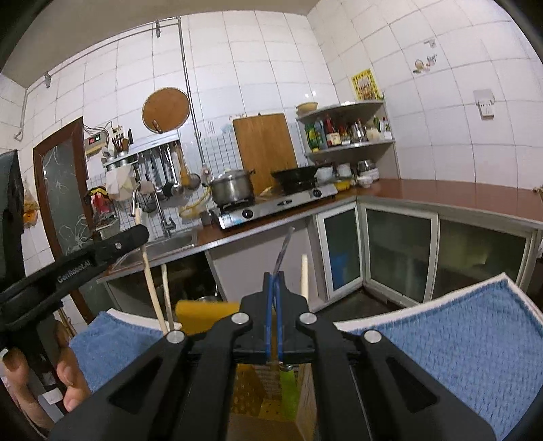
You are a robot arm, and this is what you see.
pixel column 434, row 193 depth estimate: 0.83 m
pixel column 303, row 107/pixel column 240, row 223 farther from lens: Pixel column 303, row 107
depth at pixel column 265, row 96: 1.47 m
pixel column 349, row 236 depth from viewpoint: 1.23 m
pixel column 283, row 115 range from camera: 1.53 m
